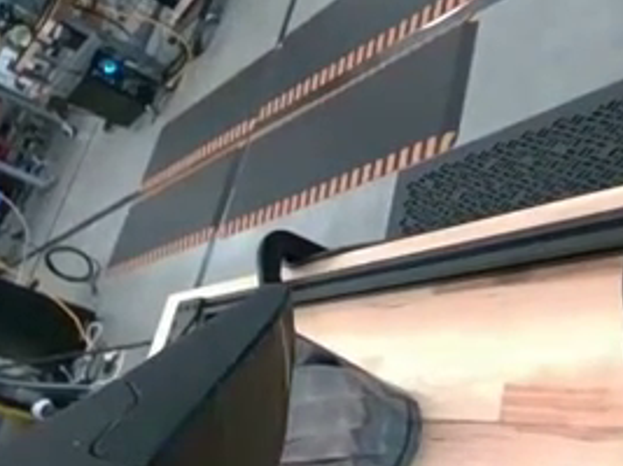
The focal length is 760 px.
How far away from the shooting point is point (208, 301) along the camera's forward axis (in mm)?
835

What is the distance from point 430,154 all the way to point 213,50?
288.7cm

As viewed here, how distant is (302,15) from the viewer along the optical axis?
145.06 inches

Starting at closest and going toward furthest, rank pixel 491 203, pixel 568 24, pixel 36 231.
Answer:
pixel 491 203, pixel 568 24, pixel 36 231

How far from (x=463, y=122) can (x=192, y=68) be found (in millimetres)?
3218

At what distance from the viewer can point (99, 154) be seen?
5.913 metres

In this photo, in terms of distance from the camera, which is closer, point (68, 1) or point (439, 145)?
point (439, 145)

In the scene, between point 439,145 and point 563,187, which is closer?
point 563,187

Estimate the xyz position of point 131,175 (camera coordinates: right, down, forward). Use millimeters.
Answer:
(-1158, -384, 5100)

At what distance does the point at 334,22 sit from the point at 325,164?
85.8 centimetres

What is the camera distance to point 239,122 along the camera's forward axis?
3.778 metres

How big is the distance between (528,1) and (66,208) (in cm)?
456.3

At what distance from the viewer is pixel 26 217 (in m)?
6.188

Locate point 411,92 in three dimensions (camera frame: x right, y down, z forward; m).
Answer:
(0.338, -0.469, 2.460)

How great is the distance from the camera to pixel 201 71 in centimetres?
483.1

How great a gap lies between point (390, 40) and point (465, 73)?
578 mm

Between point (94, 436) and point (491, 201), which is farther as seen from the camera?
point (491, 201)

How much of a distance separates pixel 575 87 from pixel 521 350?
1517 millimetres

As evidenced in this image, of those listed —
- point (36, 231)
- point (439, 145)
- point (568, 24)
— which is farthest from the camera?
point (36, 231)

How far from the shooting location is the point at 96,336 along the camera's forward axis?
13.543 feet

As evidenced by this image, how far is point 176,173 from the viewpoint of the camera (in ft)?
14.048

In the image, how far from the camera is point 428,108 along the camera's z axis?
2331 mm

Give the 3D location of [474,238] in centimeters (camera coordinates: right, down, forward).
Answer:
(11.3, 0.4, 51.1)
